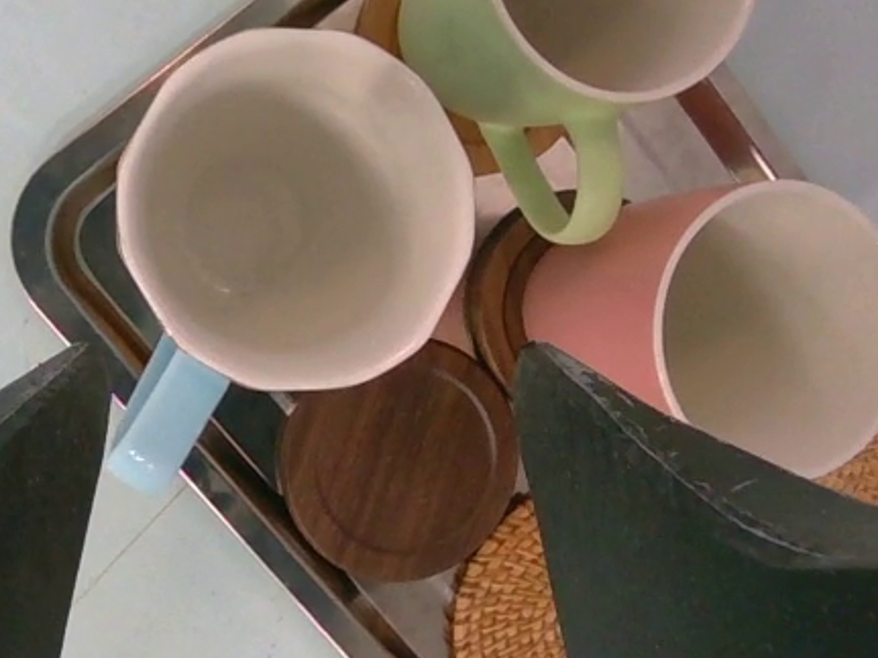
As a diptych made by cutting this image in two, which panel omits the pink cup, right or left?
a) right b) left
b
Relative to the pink cup, does the gripper go away from or toward it when sliding slightly right in the camera's view?
a) away from b) toward
b
